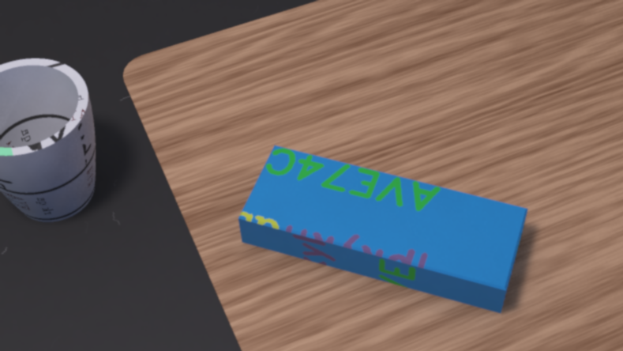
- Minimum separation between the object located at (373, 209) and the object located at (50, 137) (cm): 6.4cm
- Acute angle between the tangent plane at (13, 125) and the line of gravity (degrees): 9 degrees
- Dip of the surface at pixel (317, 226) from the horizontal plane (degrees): 0 degrees
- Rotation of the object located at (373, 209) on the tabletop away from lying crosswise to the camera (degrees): 20 degrees
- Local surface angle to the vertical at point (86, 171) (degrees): 11 degrees
